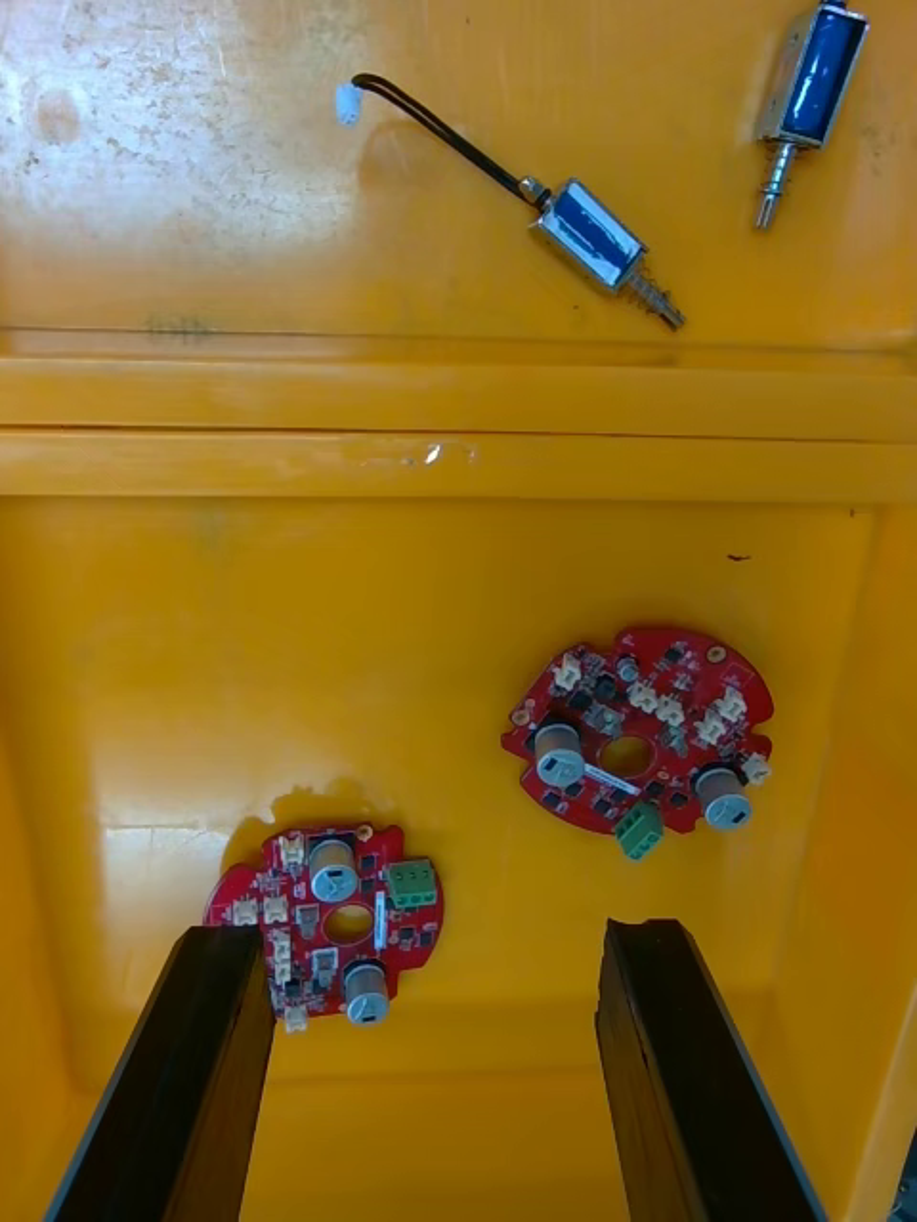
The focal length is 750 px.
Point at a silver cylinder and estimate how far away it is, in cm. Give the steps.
Pixel: (333, 871)
Edges: (330, 840), (336, 901)
Size in the image = √((336 − 330)² + (901 − 840)²) = 61 px
Real size ≈ 2.1 cm
Depth = focal length × real size ÷ size in the image = 750 × 2.1 ÷ 61 = 25.8 cm
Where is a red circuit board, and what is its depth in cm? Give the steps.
Pixel: (600, 707)
Edges: (505, 733), (753, 727)
Size in the image = √((753 − 505)² + (733 − 727)²) = 248 px
Real size ≈ 8.7 cm
Depth = focal length × real size ÷ size in the image = 750 × 8.7 ÷ 248 = 26.3 cm
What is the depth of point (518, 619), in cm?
25.7
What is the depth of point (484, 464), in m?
0.17
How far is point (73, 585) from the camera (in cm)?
24.5
